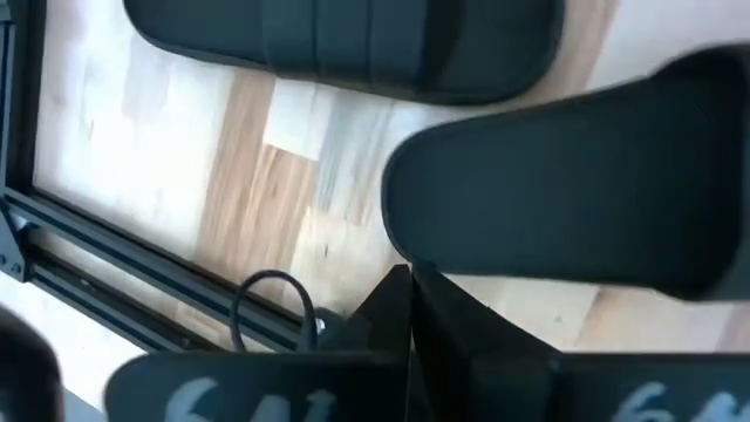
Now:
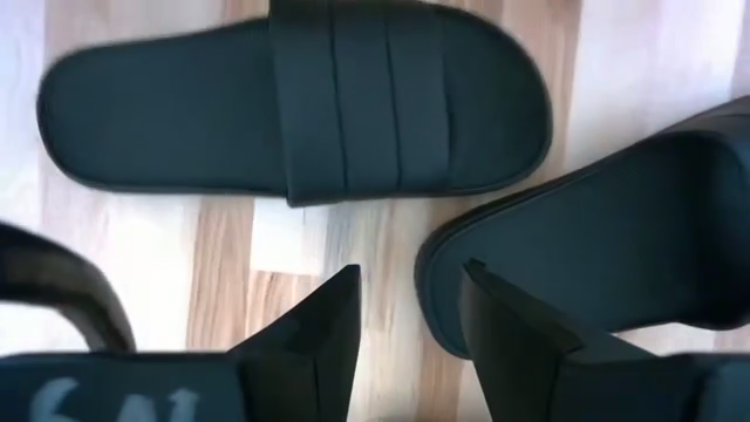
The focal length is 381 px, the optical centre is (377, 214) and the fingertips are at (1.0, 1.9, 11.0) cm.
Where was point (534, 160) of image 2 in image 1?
[530, 71]
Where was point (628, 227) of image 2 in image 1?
[624, 168]
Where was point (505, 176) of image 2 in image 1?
[495, 85]
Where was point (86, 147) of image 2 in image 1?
[147, 4]
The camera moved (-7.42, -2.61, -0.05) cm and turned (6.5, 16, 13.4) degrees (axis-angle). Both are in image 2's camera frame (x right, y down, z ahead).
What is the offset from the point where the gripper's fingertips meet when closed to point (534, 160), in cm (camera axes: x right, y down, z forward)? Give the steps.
In image 1: (530, 71)
Lens distortion: small
Corrected for the turn = (530, 71) rotated by (-6.5, -16, -13.4) degrees = (385, 108)
Disparity in x = 385 - 534 = -149 px
Pixels from centre = 385 - 377 = 8 px
Depth = (focal length · move right - pixels from centre · move ahead) / disparity = (381 · (-7.42) - 8 · (-0.05)) / (-149) = (-2827.02 - (-0.4)) / (-149) = -2826.62 / (-149) = 19.0 cm
Right of the camera = (x - centre x) · depth / focal length = (534 - 377) · 19.0 / 381 = 7.8 cm
Down from the camera = (y - centre y) · depth / focal length = (160 - 214) · 19.0 / 381 = -2.7 cm
Offset = (right, down, depth) - fingertips = (7.8, -2.7, 19.0) - (1.0, 1.9, 11.0) = (6.8, -4.6, 8.0) cm
Between the fingers? no
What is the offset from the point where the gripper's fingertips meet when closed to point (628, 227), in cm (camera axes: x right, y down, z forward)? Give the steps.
In image 1: (624, 168)
Lens distortion: small
Corrected for the turn = (624, 168) rotated by (-6.5, -16, -13.4) degrees = (482, 177)
Disparity in x = 482 - 628 = -146 px
Pixels from centre = 482 - 377 = 105 px
Depth = (focal length · move right - pixels from centre · move ahead) / disparity = (381 · (-7.42) - 105 · (-0.05)) / (-146) = (-2827.02 - (-5.25)) / (-146) = -2821.77 / (-146) = 19.3 cm
Right of the camera ≈ 12.9 cm
Down from the camera ≈ 0.7 cm
Offset = (right, down, depth) - fingertips = (12.9, 0.7, 19.3) - (1.0, 1.9, 11.0) = (11.9, -1.2, 8.3) cm
Between the fingers? no
